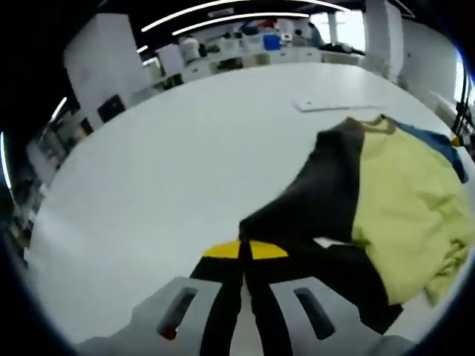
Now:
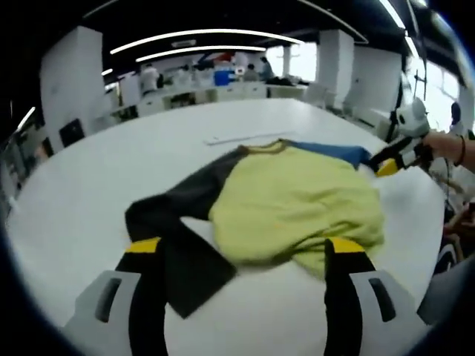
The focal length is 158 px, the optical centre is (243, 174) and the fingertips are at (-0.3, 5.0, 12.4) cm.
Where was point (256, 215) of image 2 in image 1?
[401, 230]
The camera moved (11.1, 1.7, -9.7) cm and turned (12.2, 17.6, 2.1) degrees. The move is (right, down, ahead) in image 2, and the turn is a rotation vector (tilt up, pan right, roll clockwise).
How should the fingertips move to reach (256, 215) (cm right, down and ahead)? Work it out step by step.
In image 1: (401, 230)
Lens distortion: too large to triangulate
Depth by eye ≈ 21.6 cm
Right of the camera ≈ 1.8 cm
Down from the camera ≈ 5.8 cm
From the fingertips = (right, down, depth) - fingertips = (1.8, 5.8, 21.6) - (-0.3, 5.0, 12.4) = (2.1, 0.8, 9.2) cm
Would the fingertips close on that exact spot? no
